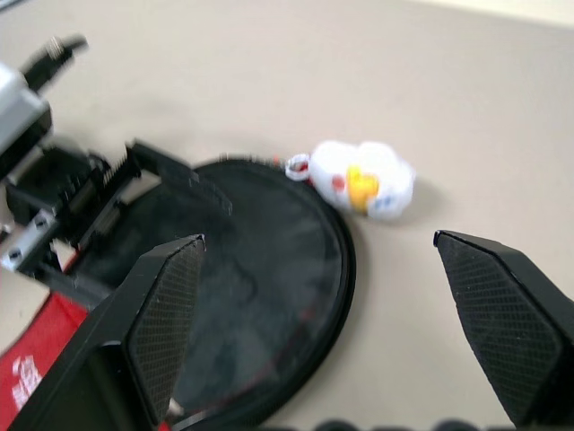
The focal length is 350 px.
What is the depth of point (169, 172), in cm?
22.1
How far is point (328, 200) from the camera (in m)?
0.242
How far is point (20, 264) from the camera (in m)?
0.181
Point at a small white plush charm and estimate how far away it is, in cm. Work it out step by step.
Position in the image: (365, 179)
Endpoints: (341, 208), (359, 145)
Size in pixels = sqrt((359 - 341)^2 + (208 - 145)^2) = 66 px
True size ≈ 4.4 cm
Depth = focal length * true size / size in pixels = 350 * 4.4 / 66 = 23.3 cm
